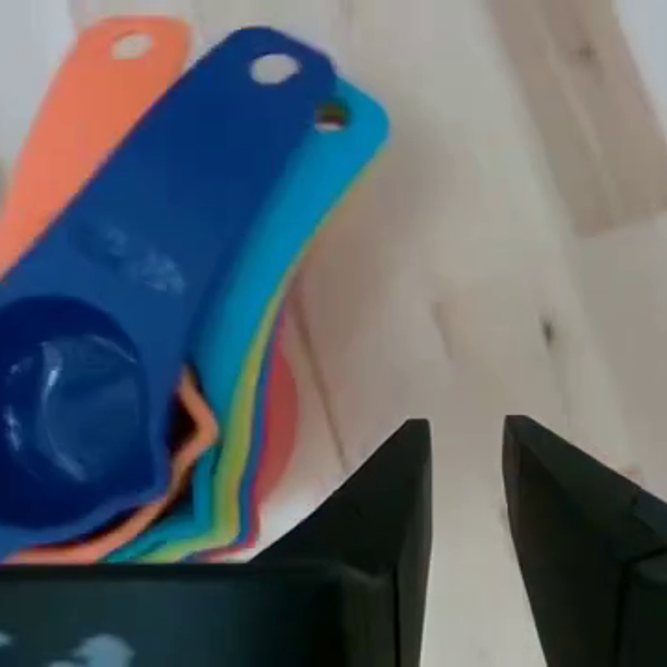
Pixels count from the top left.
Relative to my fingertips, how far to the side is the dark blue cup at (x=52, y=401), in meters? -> 0.093 meters to the left.
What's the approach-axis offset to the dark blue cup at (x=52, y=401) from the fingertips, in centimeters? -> 2.9 centimeters.
